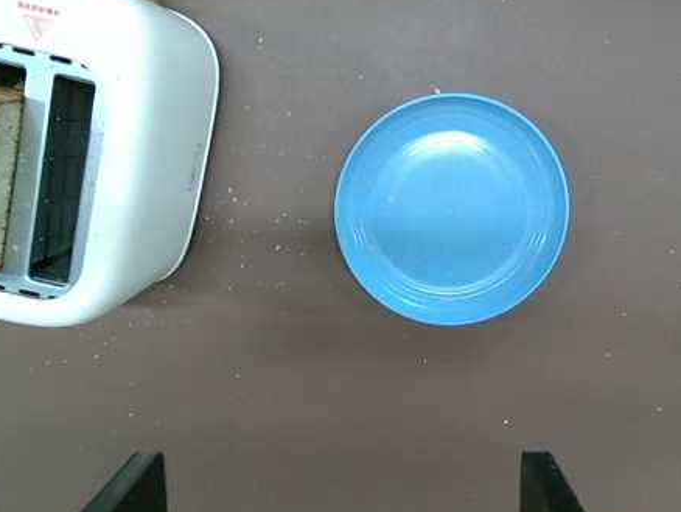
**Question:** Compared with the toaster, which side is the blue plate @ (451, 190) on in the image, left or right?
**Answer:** Right

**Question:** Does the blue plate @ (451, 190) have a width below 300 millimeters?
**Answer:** Yes

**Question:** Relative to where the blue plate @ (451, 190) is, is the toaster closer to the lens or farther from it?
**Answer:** Closer

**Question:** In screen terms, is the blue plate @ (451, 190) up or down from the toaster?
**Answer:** Down

